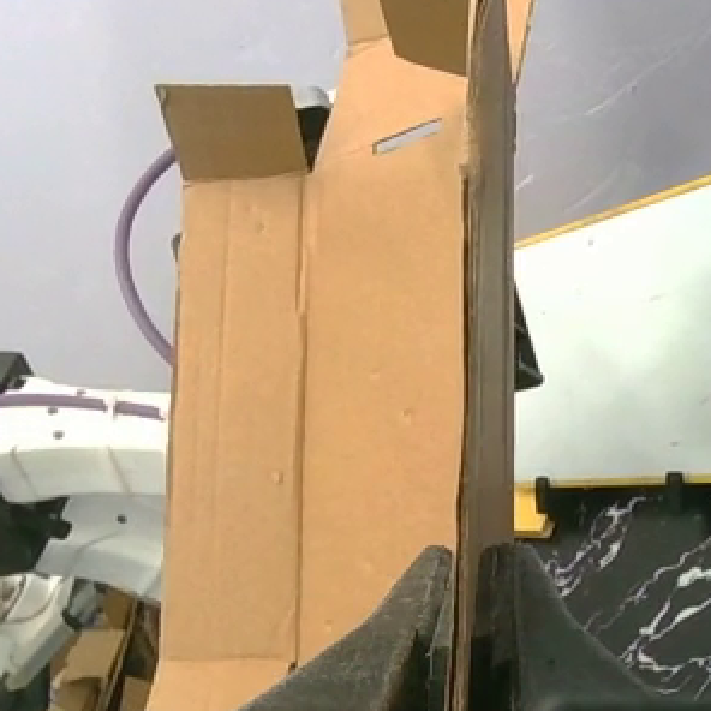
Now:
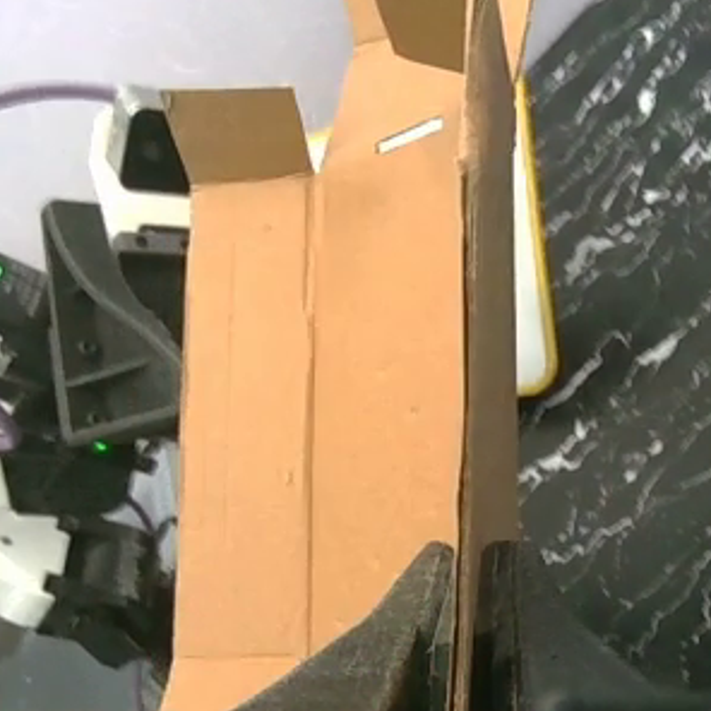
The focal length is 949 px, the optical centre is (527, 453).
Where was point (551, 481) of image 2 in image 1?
out of view
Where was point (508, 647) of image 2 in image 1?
on the gripper
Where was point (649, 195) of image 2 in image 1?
out of view
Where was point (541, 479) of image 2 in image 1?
out of view
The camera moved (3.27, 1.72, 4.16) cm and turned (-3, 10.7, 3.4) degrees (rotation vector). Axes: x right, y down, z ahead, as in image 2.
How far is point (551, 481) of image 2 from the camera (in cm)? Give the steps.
Match in image 1: out of view, so can't triangulate
Depth by eye ≈ 59.2 cm
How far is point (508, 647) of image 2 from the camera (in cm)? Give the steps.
Match in image 1: it moves with the camera, so can't triangulate
Depth by eye ≈ 10.3 cm
